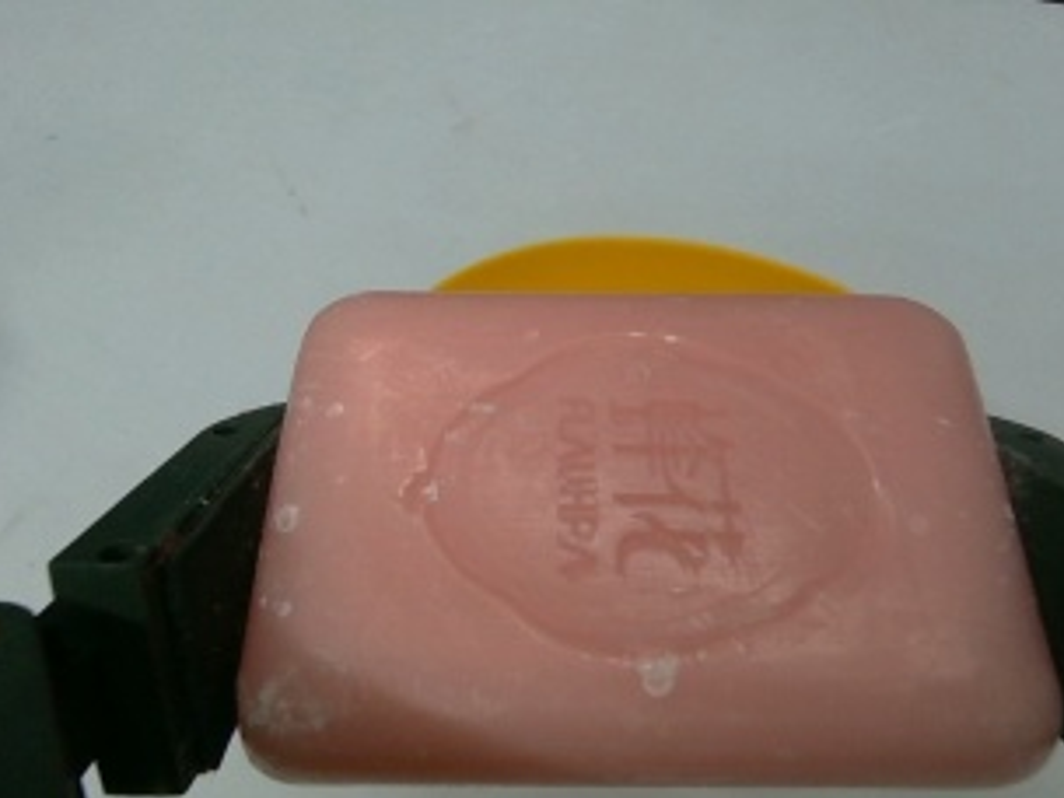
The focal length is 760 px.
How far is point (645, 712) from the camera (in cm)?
6.5
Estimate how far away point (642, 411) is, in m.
0.079
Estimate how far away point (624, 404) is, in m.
0.079
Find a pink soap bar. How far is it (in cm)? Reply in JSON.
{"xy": [642, 568], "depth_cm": 7.1}
